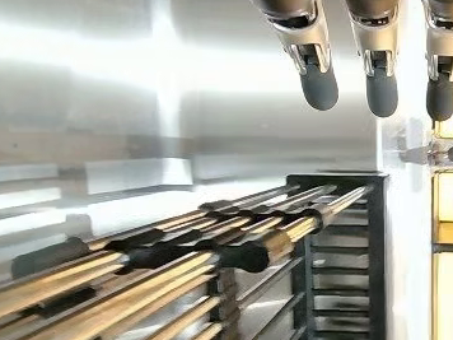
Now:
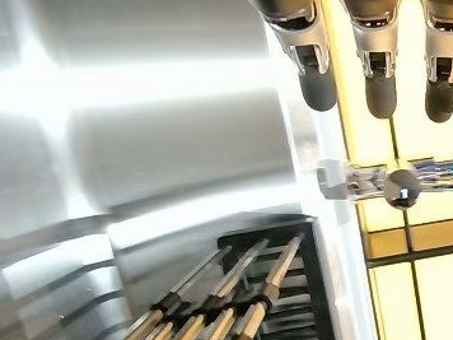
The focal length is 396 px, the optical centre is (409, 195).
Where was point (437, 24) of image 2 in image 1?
on the gripper
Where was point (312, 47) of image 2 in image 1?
on the gripper
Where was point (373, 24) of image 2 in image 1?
on the gripper
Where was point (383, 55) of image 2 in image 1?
on the gripper
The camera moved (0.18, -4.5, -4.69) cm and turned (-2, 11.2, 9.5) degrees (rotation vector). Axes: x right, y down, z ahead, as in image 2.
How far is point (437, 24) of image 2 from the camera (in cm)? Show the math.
Match in image 1: it moves with the camera, so can't triangulate
Depth by eye ≈ 14.2 cm
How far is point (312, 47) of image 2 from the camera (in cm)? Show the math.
Match in image 1: it moves with the camera, so can't triangulate
Depth by eye ≈ 14.4 cm
